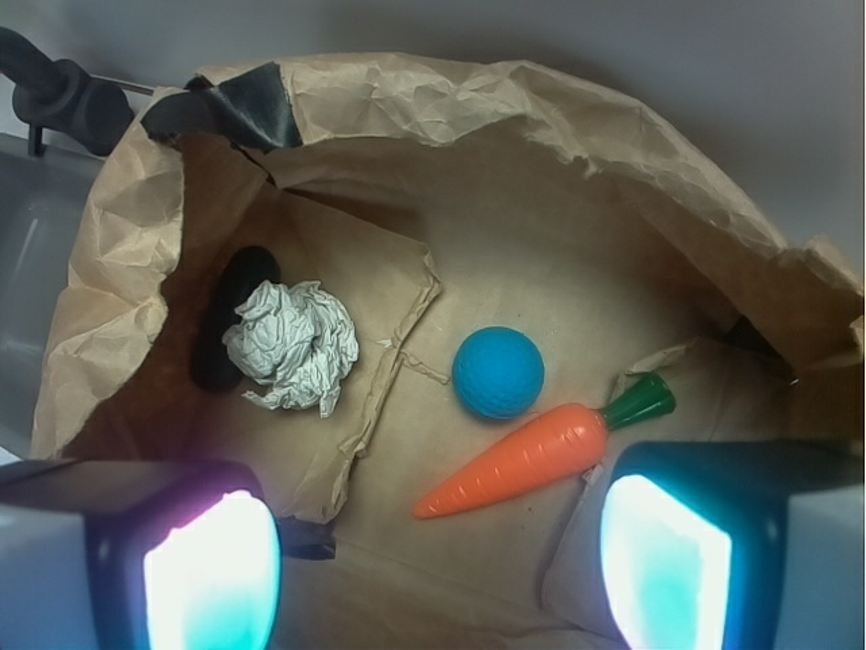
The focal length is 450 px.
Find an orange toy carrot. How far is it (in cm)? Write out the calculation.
Position in the image: (520, 459)
Opposite edges: (414, 510), (672, 393)
Size in the image = √((672 − 414)² + (510 − 393)²) = 283 px
Actual size ≈ 12.5 cm
Distance from the camera = focal length × actual size / size in the image = 450 × 12.5 / 283 = 19.9 cm
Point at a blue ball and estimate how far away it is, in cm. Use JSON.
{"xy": [498, 373], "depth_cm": 18.3}
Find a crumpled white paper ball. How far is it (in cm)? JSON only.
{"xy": [291, 345], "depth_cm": 17.7}
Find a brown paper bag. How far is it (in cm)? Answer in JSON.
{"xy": [568, 148], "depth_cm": 12.9}
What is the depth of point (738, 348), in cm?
19.7
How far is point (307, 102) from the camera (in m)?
0.120
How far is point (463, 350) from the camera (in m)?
0.192
